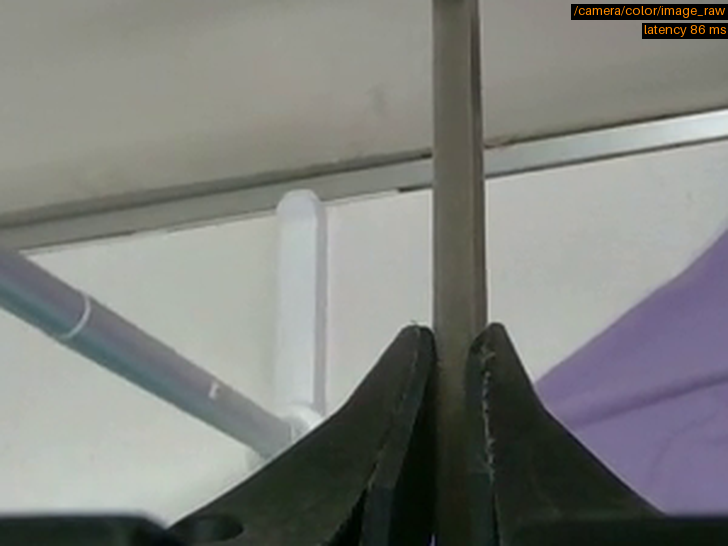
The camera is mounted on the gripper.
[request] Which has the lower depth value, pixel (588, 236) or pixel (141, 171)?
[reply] pixel (588, 236)
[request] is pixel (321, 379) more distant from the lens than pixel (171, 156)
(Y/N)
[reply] N
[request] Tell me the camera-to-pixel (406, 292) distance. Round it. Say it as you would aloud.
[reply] sixty-seven centimetres
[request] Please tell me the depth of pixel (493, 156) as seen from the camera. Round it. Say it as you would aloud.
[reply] seventy centimetres
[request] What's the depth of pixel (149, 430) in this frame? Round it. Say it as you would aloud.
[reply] seventy centimetres
